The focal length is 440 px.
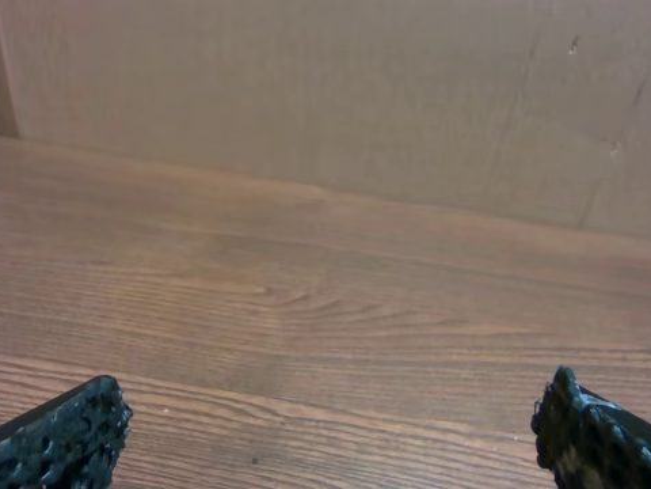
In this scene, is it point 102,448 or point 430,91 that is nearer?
point 102,448

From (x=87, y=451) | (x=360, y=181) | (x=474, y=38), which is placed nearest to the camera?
(x=87, y=451)

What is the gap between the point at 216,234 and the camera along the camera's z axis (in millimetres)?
479

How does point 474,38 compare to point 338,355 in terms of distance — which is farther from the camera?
point 474,38

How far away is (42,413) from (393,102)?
21.85 inches

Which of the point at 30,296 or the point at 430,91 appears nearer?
the point at 30,296

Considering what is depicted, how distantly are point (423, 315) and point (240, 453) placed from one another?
0.667 ft

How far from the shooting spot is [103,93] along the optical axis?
61.1 cm

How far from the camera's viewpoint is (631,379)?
355 mm

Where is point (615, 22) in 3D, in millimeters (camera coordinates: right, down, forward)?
(337, -258, 497)

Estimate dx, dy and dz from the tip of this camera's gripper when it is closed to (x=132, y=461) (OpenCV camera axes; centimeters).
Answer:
(-11.2, 8.9, 15.7)

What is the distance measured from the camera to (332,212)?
0.559 metres

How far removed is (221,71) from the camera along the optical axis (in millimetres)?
577

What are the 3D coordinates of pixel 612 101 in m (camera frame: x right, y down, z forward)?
(0.360, -0.180, 0.537)

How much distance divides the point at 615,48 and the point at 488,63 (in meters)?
0.147

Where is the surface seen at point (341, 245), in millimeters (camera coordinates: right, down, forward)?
(18, 1, 492)

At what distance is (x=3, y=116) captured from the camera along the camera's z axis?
0.646 meters

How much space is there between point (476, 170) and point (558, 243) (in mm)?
143

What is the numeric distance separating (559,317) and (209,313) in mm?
329

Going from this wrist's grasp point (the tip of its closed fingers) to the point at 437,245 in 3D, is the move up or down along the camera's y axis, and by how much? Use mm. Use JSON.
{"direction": "up", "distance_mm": 33}

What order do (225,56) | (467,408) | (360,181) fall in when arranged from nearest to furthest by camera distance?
(467,408), (225,56), (360,181)

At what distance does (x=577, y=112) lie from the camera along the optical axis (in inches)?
21.55

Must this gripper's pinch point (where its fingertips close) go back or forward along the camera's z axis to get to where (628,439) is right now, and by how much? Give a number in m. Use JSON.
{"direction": "back", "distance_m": 0.025}

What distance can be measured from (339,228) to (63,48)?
0.441 metres

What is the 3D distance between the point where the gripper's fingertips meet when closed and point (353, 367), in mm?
247

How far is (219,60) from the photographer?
0.571 m

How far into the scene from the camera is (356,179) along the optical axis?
624 mm
